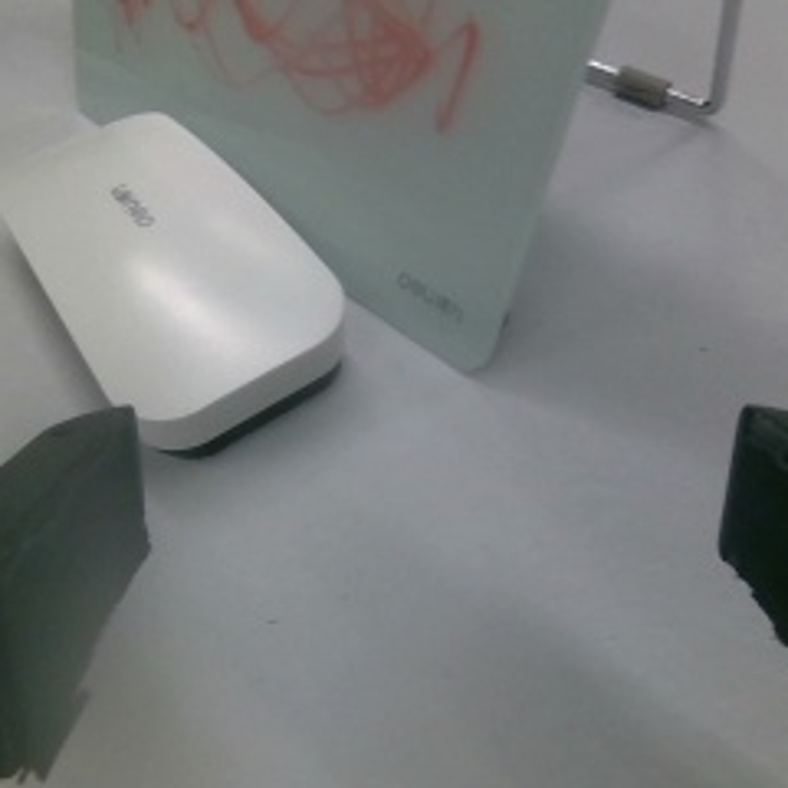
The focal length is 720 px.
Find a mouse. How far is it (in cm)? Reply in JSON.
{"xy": [195, 290], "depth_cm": 17.1}
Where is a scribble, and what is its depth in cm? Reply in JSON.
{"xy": [352, 50], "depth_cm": 17.5}
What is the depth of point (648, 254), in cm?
20.7
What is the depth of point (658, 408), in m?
0.172
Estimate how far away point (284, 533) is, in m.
0.160
